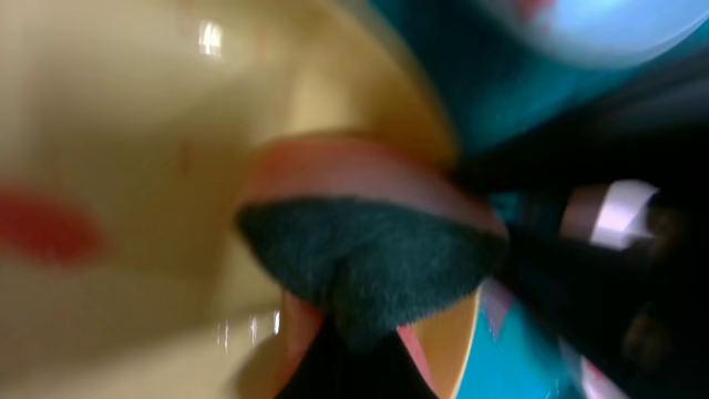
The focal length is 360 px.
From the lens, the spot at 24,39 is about 0.068 m away.
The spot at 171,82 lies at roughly 0.079 m from the camera.
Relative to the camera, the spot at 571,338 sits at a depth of 0.080 m.
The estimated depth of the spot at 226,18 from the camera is 0.079 m.
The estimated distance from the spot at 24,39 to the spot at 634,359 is 0.135 m.
